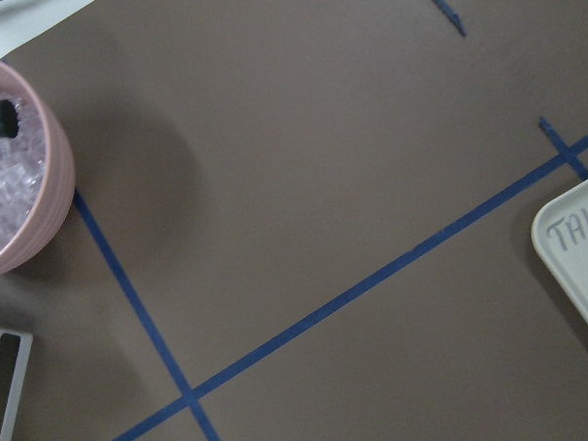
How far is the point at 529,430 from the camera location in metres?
0.361

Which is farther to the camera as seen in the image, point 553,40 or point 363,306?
point 553,40

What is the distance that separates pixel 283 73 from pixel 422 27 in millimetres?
141

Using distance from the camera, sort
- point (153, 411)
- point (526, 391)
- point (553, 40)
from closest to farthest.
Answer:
point (526, 391) → point (153, 411) → point (553, 40)

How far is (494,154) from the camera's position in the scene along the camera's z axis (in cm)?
40.7

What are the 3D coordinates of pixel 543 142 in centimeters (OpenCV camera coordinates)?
(22.5, -7.0, 40.5)

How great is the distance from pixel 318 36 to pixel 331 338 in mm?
289

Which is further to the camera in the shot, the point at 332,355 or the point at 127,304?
the point at 127,304

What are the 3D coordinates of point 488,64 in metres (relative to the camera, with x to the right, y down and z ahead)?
(0.183, -0.147, 0.425)

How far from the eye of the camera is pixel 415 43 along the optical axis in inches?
17.16

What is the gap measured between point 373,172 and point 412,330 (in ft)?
0.475

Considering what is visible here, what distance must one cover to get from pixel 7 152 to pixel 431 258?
0.377m

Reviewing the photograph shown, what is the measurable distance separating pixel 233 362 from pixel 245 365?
0.012 m

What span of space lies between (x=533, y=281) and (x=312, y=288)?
0.188 meters

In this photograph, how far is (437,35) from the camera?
1.428 ft

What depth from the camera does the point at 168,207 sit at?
42.6cm

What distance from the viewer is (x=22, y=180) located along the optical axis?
38.5 cm

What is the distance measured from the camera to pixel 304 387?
15.13 inches

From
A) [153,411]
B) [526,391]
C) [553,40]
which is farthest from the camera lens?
[553,40]

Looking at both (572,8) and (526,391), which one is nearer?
(526,391)

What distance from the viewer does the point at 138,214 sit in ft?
1.404

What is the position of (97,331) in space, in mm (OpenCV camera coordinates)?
(-179, 102, 410)

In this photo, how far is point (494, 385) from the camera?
0.370m
